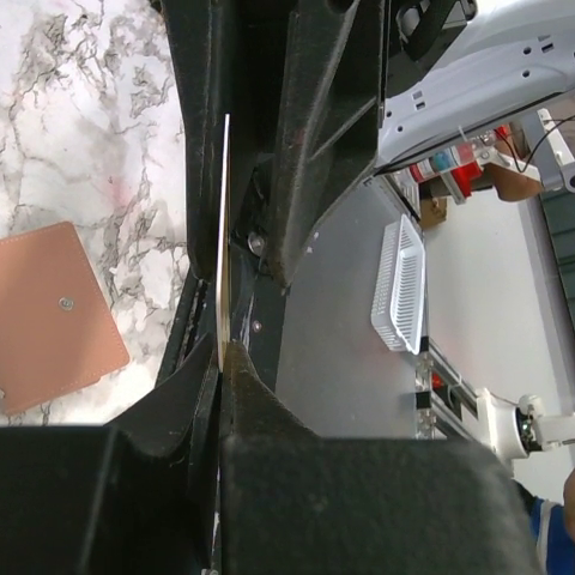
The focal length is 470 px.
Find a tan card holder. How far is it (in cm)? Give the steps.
Position in the image: (34, 300)
Opposite edges: (10, 237), (69, 391)
Apparent span = √((69 - 10)² + (391 - 237)²) = 165 px
Real span ≈ 10.3 cm
Distance = focal length · real span / apparent span = 470 · 10.3 / 165 = 29.3 cm
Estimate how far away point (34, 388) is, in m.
0.286
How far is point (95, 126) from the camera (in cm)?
41.0
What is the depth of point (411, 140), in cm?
46.8
